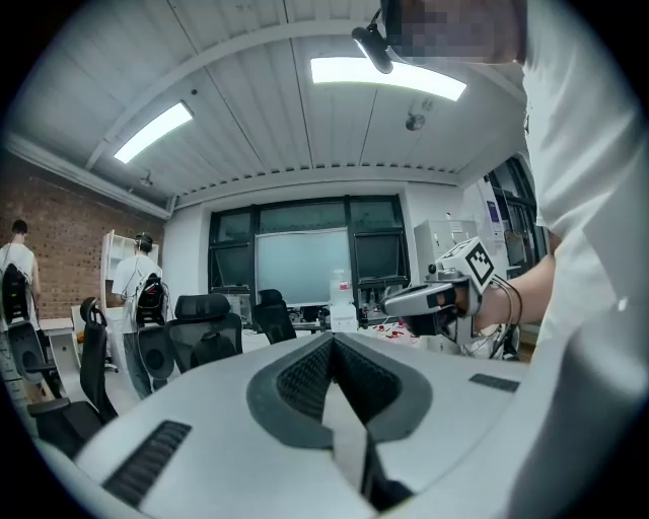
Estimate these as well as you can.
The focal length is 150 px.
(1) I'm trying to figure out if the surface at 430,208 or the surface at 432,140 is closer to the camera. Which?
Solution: surface at 432,140
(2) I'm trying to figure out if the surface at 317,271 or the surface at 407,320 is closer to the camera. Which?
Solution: surface at 407,320
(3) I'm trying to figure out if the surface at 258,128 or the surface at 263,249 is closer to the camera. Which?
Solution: surface at 258,128
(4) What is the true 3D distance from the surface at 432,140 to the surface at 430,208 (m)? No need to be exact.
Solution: 1.1
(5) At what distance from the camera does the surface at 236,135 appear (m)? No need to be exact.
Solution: 1.5
